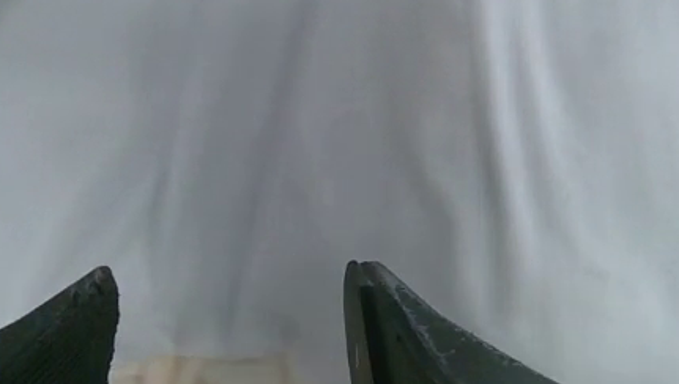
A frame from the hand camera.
Question: The spot at (446, 55) — depth? Roughly is fine.
Answer: around 282 millimeters

Question: Taking 200 millimeters as the threshold, is the spot at (638, 342) beyond it from the camera? Return a boolean.
Answer: true

Question: Depth order question: does the spot at (371, 350) come after the spot at (519, 158) going away from the camera? Return a boolean.
Answer: false

Question: what is distance of the spot at (326, 128) to the camera
Roughly is fine.
Answer: around 286 millimeters

